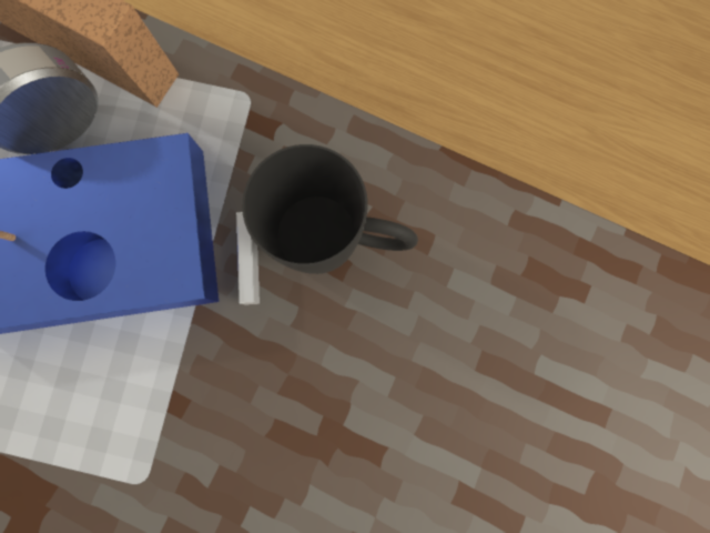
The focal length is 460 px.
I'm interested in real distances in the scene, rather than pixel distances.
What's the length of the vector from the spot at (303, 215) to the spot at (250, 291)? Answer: 7.9 cm.
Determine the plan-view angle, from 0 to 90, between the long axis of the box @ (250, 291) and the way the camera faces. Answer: 4 degrees.
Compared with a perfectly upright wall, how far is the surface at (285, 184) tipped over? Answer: 5 degrees.
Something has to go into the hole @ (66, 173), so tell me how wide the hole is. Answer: 2.5 cm.
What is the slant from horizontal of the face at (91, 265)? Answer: 0 degrees.
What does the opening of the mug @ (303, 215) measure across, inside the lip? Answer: 7.8 cm.
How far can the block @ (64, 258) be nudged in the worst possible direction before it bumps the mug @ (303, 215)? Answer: 5.0 cm.
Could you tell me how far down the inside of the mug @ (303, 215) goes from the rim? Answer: 9.0 cm.
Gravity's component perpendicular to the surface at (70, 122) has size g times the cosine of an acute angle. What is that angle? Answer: 90 degrees.
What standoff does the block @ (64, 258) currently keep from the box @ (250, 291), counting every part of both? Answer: 2.2 cm.
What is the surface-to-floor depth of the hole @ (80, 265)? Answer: 2.9 cm.
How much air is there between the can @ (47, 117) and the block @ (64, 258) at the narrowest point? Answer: 0.5 cm.
